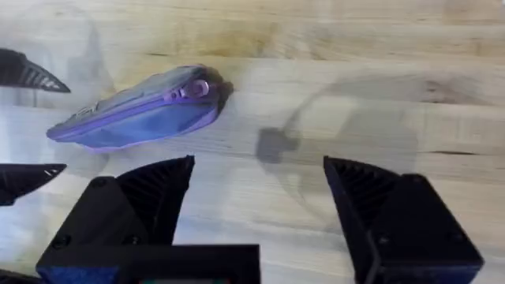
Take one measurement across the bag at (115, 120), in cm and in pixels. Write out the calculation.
Actual span ≈ 21.5 cm
Endpoints: (54, 140), (217, 89)
Span in pixels = √((217 - 54)² + (140 - 89)²) = 171 px
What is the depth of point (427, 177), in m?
0.356
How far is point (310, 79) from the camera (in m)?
0.374
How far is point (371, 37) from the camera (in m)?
0.355
